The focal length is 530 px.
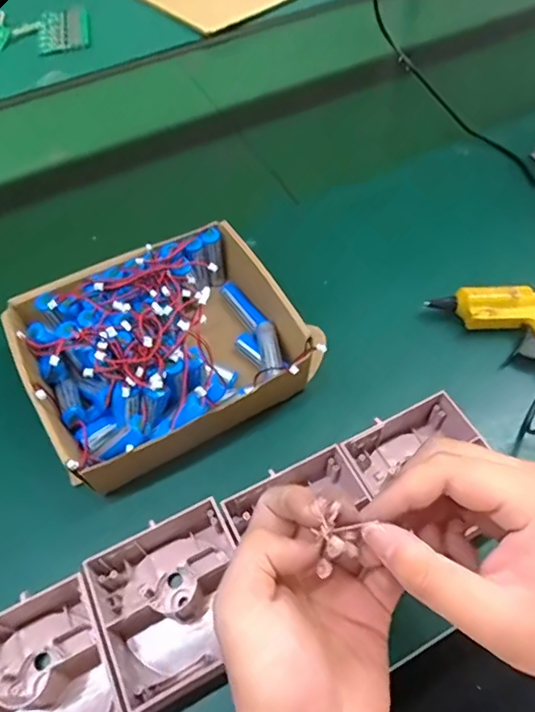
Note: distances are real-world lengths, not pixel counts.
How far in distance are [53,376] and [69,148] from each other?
1.834 feet

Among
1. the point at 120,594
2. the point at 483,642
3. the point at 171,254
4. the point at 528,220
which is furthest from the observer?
the point at 528,220

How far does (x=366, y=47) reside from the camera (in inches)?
32.05

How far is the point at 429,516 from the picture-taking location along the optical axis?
0.31 metres

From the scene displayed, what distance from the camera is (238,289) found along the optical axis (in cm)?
52.9

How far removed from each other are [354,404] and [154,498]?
201mm

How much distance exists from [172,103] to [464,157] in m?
0.45

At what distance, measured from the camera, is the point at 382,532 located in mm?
268

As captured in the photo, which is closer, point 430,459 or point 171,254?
point 430,459

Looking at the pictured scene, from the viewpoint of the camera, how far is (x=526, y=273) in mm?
602

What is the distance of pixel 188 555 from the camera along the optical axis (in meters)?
0.41

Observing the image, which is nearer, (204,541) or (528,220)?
(204,541)

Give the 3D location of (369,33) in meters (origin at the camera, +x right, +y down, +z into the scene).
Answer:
(0.155, -0.492, 0.797)

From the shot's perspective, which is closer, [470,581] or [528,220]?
[470,581]

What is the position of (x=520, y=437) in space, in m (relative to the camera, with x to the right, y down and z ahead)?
(0.218, 0.071, 0.459)

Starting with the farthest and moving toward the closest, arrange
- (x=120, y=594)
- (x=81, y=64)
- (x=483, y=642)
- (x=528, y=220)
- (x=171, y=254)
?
(x=81, y=64) → (x=528, y=220) → (x=171, y=254) → (x=120, y=594) → (x=483, y=642)

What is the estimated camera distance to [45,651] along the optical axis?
1.226 feet

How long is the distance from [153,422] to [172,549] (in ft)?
0.33

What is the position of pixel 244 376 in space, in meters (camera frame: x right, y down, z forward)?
(-0.022, 0.019, 0.496)

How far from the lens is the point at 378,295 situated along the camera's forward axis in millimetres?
556

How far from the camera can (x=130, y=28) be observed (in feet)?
2.75

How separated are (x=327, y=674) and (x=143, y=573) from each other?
19.1 centimetres

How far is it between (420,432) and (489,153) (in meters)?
0.39
